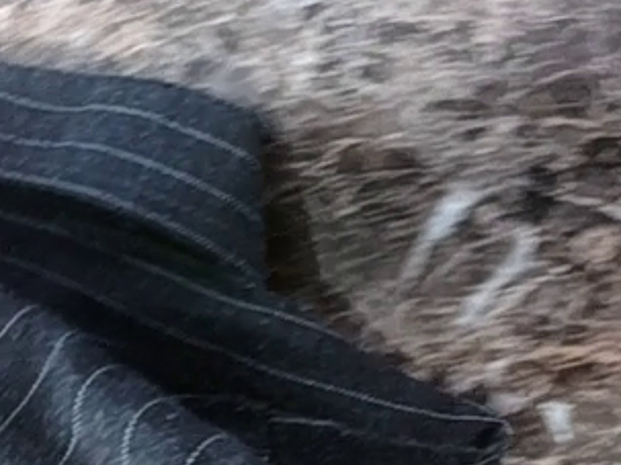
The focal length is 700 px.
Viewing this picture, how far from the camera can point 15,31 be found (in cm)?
19.9

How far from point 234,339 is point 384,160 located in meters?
0.051

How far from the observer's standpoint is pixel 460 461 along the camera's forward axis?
0.138 m

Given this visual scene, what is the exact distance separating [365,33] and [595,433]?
3.99 inches

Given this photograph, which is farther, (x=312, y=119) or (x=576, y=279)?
(x=312, y=119)

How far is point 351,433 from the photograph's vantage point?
0.140 metres

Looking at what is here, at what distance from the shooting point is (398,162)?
153 millimetres

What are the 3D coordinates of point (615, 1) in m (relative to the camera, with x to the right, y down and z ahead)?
(0.066, -0.051, 0.138)

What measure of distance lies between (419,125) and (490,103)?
1.7cm

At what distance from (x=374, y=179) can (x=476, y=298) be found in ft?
0.113

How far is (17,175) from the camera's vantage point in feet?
0.539

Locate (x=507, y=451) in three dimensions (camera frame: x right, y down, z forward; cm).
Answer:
(4.2, 4.6, 13.9)

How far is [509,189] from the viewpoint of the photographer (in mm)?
144

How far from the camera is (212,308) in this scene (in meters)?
0.154

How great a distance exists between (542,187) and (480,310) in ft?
0.094

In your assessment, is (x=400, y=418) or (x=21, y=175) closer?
(x=400, y=418)

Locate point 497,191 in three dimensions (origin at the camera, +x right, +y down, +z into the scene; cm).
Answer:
(3.9, -0.9, 14.5)

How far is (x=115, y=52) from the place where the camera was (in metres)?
0.184

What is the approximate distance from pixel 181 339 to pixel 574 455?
0.090 m

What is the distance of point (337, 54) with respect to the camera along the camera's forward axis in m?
0.160

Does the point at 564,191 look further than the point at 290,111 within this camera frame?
No
